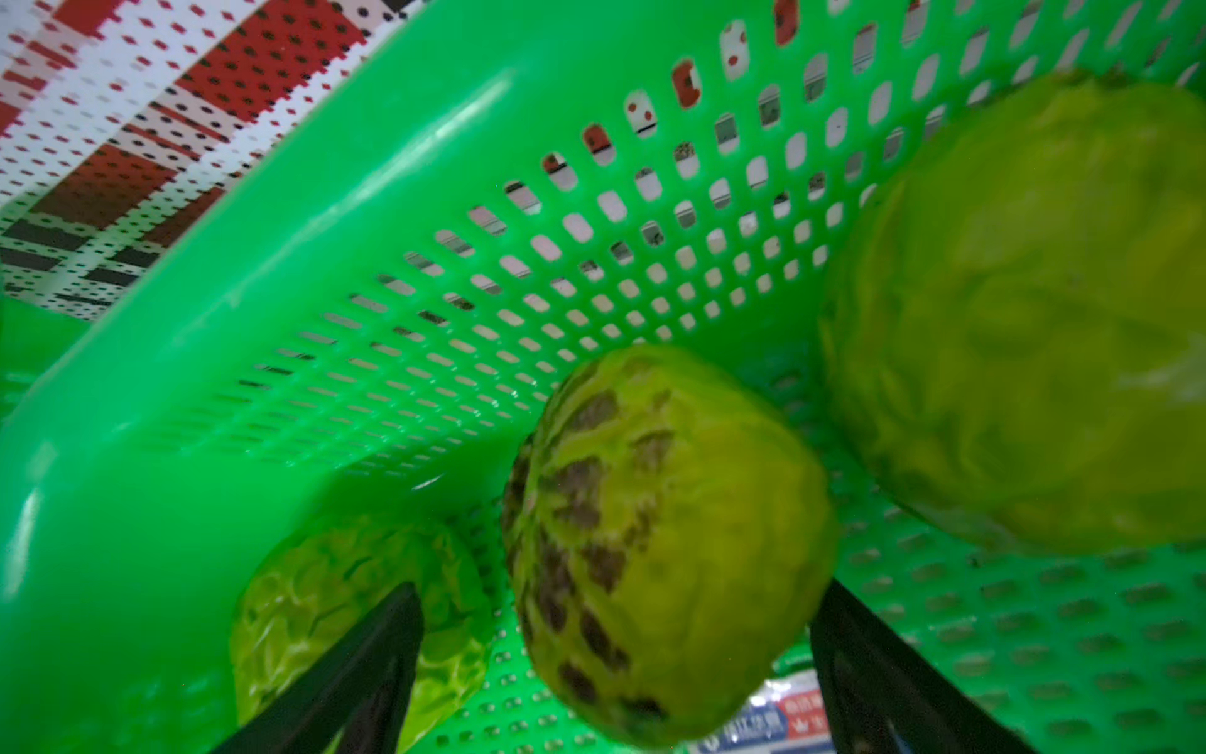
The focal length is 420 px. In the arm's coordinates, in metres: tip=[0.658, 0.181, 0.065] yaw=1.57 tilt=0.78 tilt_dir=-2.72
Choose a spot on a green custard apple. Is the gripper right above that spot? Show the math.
Green custard apple: at (672, 524)
Where the gripper would land: (609, 612)
Error right in the picture: about 0.023 m
Error up in the picture: about 0.022 m
Picture right, in the arm's axes = (cos(yaw), sin(yaw)) = (cos(1.57), sin(1.57)) = (0.001, 1.000)
Picture up, in the arm's axes = (-sin(yaw), cos(yaw)) = (-1.000, 0.001)
Move = error right * picture right + error up * picture up = 0.023 * (0.001, 1.000) + 0.022 * (-1.000, 0.001) = (-0.022, 0.023) m
Target = tip + move = (0.658, 0.181) + (-0.022, 0.023) = (0.636, 0.204) m
Length of the move = sqrt((-0.022)^2 + 0.023^2) = 0.032 m
Lined up (within 0.02 m)? 0.032 >= 0.02, so no
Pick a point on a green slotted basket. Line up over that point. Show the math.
Green slotted basket: at (333, 359)
Where the gripper would land: (609, 612)
Error right in the picture: about -0.052 m
Error up in the picture: about 0.051 m
Picture right, in the arm's axes = (cos(yaw), sin(yaw)) = (cos(1.57), sin(1.57)) = (0.001, 1.000)
Picture up, in the arm's axes = (-sin(yaw), cos(yaw)) = (-1.000, 0.001)
Move = error right * picture right + error up * picture up = -0.052 * (0.001, 1.000) + 0.051 * (-1.000, 0.001) = (-0.051, -0.052) m
Target = tip + move = (0.658, 0.181) + (-0.051, -0.052) = (0.607, 0.129) m
Length of the move = sqrt((-0.051)^2 + (-0.052)^2) = 0.073 m
Lined up to begin with (within 0.02 m)? 0.073 >= 0.02, so no
